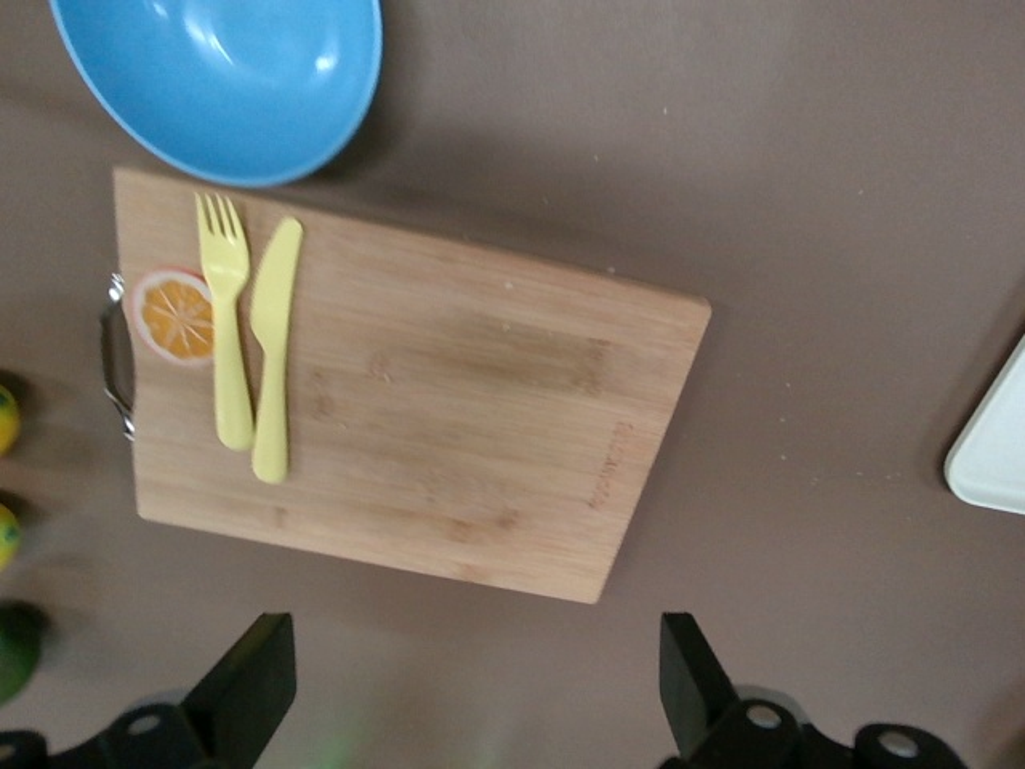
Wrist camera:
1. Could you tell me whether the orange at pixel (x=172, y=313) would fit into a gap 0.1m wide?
yes
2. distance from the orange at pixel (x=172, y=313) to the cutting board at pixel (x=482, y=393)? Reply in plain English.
Taking depth into account, the orange at pixel (x=172, y=313) and the cutting board at pixel (x=482, y=393) are 0.183m apart.
